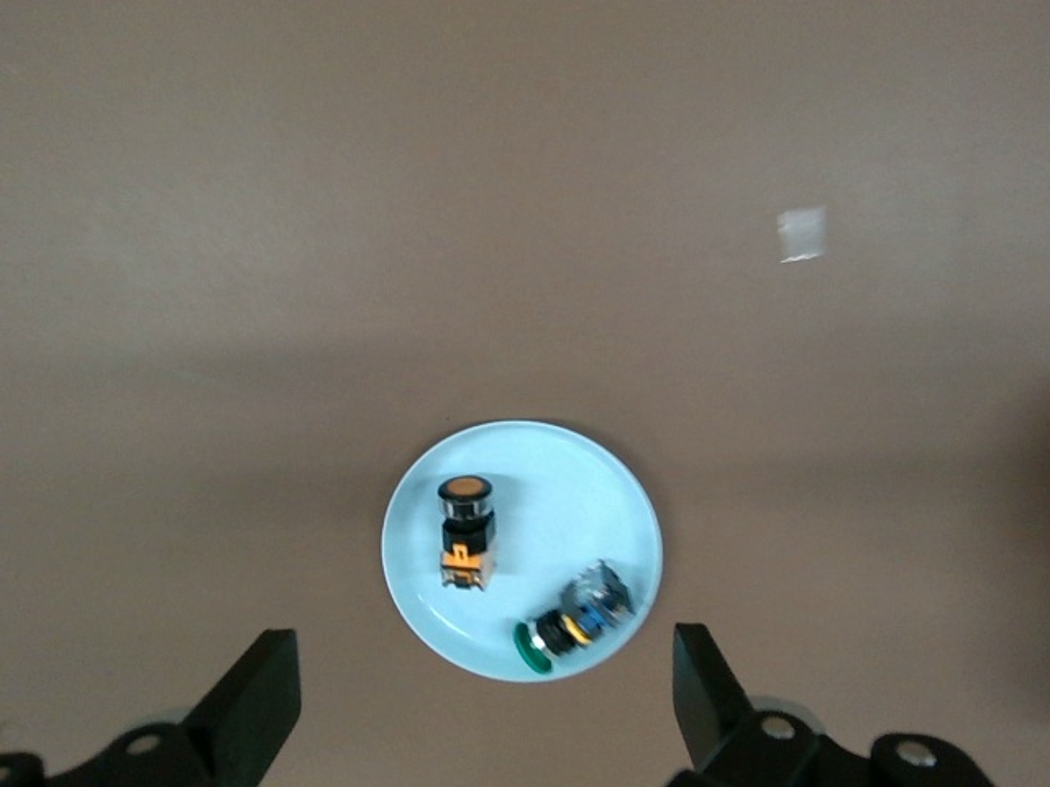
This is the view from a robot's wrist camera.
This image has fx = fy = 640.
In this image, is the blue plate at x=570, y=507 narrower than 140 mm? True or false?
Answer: false
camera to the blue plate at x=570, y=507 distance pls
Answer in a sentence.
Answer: Relative to the camera, the blue plate at x=570, y=507 sits at a depth of 17.0 in.
